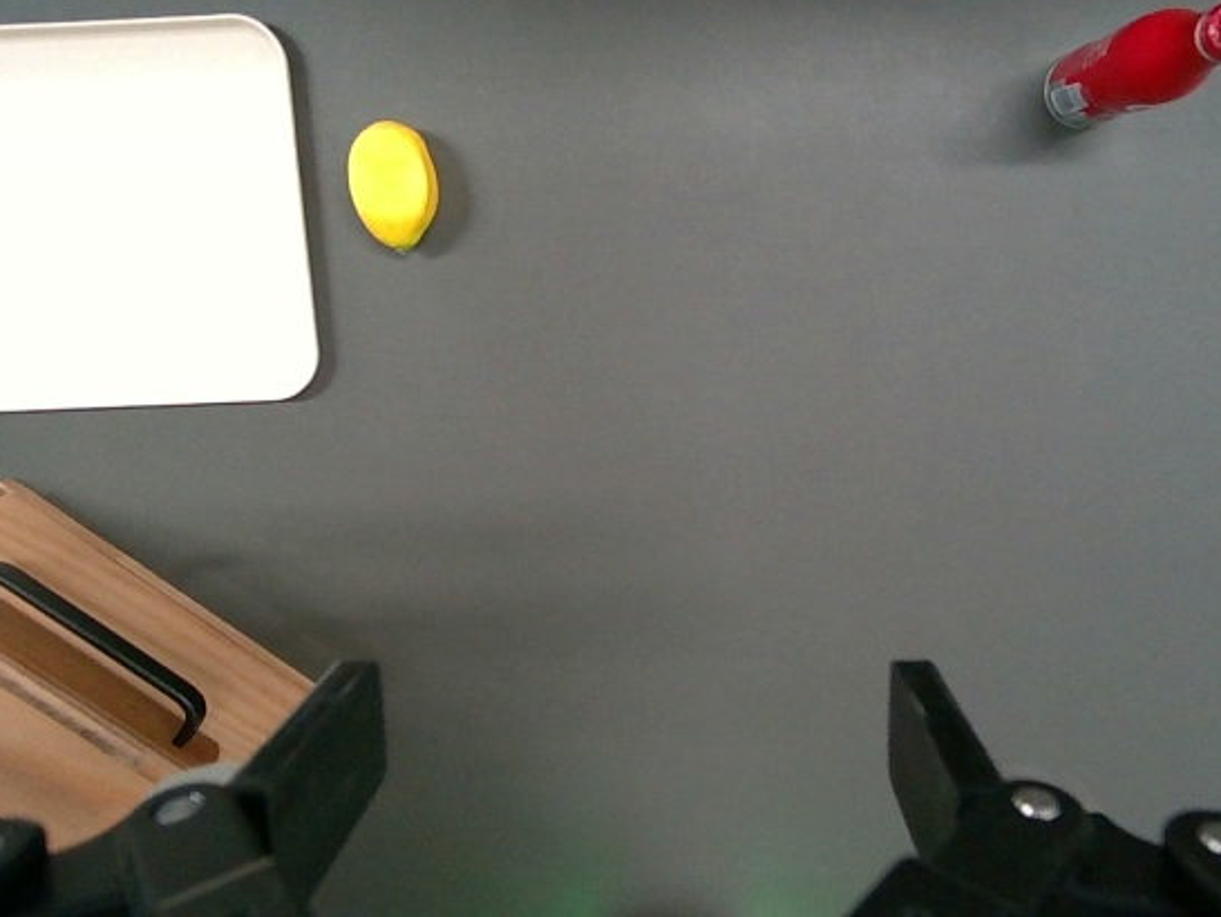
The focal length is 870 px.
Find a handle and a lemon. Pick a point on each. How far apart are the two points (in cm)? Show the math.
Handle: at (41, 598), depth ≈ 52.9 cm
Lemon: at (390, 162), depth ≈ 57.4 cm
Offset across the image ≈ 34.6 cm
Depth offset = 57.4 - 52.9 = 4.5 cm
Distance = √(offset across the image² + depth offset²) = √(34.6² + 4.5²) = 34.9 cm
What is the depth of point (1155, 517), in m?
0.653
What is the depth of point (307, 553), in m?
0.656
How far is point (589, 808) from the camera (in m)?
0.691
